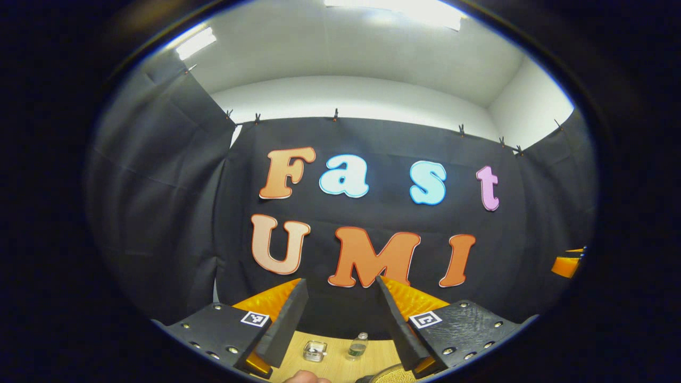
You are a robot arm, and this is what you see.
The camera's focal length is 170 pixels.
<question>From the camera's viewpoint, is the point at (408, 175) closer in than the point at (263, 185)?</question>
<answer>yep</answer>
<question>distance from camera to the point at (257, 181)? No need to be exact.</question>
<answer>approx. 87 cm</answer>
<question>Which one is closer to the lens, the point at (397, 86) or the point at (465, 163), in this image?</question>
<answer>the point at (465, 163)</answer>
<question>From where this photo was taken, how far away is the point at (215, 126)? No need to be exact.</question>
<answer>approx. 83 cm</answer>
<question>Estimate how far from the lens the point at (289, 222) is. No need to be exact.</question>
<answer>approx. 76 cm</answer>
